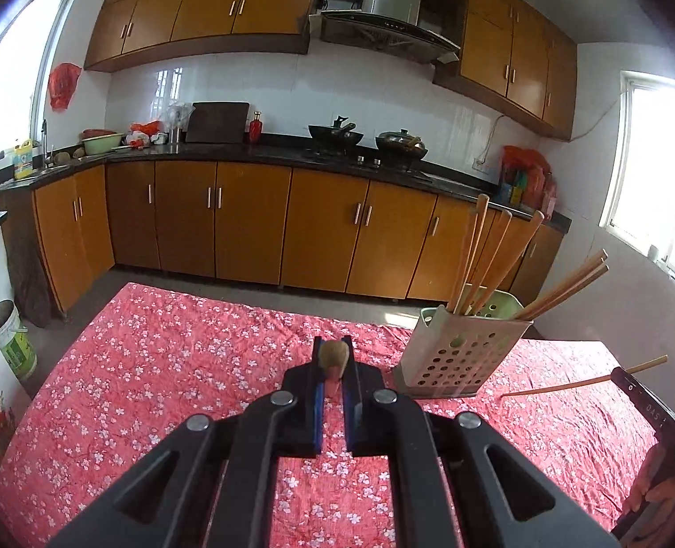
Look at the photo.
From where this photo was taken, how far away is pixel (120, 363) (feet)? Leave out the unit.
0.8
From where this photo was taken, how far away is pixel (343, 253) (feet)? Leave out the unit.
4.9
From where this photo was taken, how far away is pixel (450, 432) (feet)? Leave out the unit.
0.2
